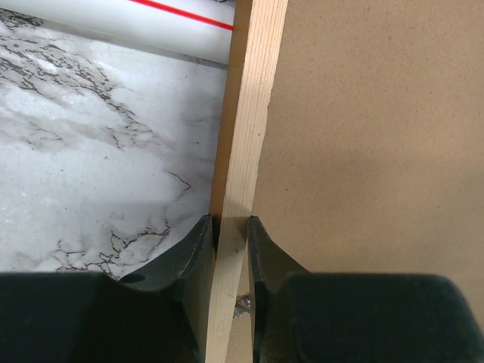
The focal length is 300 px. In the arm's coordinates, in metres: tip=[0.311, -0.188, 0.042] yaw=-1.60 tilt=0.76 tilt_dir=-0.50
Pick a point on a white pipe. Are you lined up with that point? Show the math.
White pipe: pixel (145, 22)
Spot straight below the gripper: (231, 222)
Error right in the picture ≈ -0.036 m
Error up in the picture ≈ 0.090 m
Picture right, in the arm's axes = (cos(yaw), sin(yaw)) = (cos(-1.60), sin(-1.60)) = (-0.029, -1.000)
Picture up, in the arm's axes = (-sin(yaw), cos(yaw)) = (1.000, -0.029)
Move = error right × picture right + error up × picture up = -0.036 × (-0.029, -1.000) + 0.090 × (1.000, -0.029) = (0.091, 0.033) m
Target = tip + move = (0.311, -0.188) + (0.091, 0.033) = (0.402, -0.155) m
Length of the move = √(0.091² + 0.033²) = 0.097 m
Lined up (within 0.02 m)? 0.097 ≥ 0.02, so no
